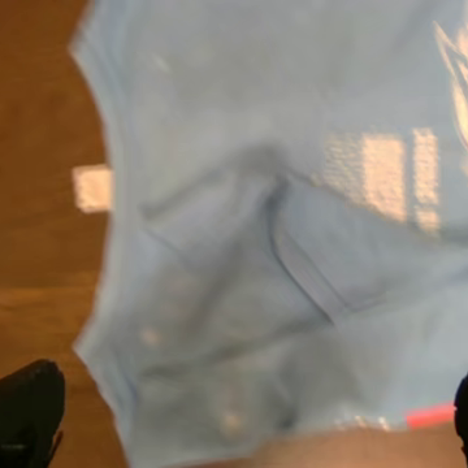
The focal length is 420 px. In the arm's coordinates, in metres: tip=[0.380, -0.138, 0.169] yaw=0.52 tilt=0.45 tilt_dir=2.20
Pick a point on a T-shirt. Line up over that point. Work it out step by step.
T-shirt: at (393, 160)
Where the gripper would land: (274, 286)
Error right in the picture ≈ 0.073 m
Error up in the picture ≈ 0.081 m
Picture right, in the arm's axes = (cos(yaw), sin(yaw)) = (cos(0.52), sin(0.52)) = (0.868, 0.497)
Picture up, in the arm's axes = (-sin(yaw), cos(yaw)) = (-0.497, 0.868)
Move = error right · picture right + error up · picture up = 0.073 · (0.868, 0.497) + 0.081 · (-0.497, 0.868) = (0.023, 0.107) m
Goal = tip + move = (0.380, -0.138) + (0.023, 0.107) = (0.403, -0.031) m
Distance to move = √(0.023² + 0.107²) = 0.109 m
Already lined up (within 0.02 m)? 0.109 ≥ 0.02, so no
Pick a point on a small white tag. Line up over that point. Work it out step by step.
Small white tag: at (92, 176)
Where the gripper would land: (274, 286)
Error right in the picture ≈ -0.119 m
Error up in the picture ≈ 0.069 m
Picture right, in the arm's axes = (cos(yaw), sin(yaw)) = (cos(0.52), sin(0.52)) = (0.868, 0.497)
Picture up, in the arm's axes = (-sin(yaw), cos(yaw)) = (-0.497, 0.868)
Move = error right · picture right + error up · picture up = -0.119 · (0.868, 0.497) + 0.069 · (-0.497, 0.868) = (-0.138, 0.001) m
Goal = tip + move = (0.380, -0.138) + (-0.138, 0.001) = (0.242, -0.137) m
Distance to move = √((-0.138)² + 0.001²) = 0.138 m
Already lined up (within 0.02 m)? 0.138 ≥ 0.02, so no
